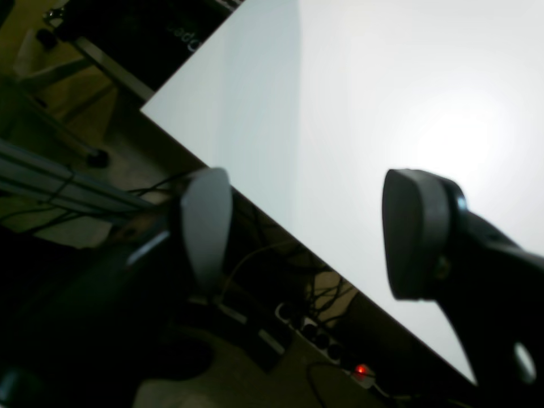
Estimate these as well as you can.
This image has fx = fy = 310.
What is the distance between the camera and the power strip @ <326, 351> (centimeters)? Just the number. 76.3
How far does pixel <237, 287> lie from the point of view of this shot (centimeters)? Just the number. 93.2
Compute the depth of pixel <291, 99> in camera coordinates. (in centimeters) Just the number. 25.1
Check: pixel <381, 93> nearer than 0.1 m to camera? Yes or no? no
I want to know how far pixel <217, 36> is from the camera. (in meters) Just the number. 0.281
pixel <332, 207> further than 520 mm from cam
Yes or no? no
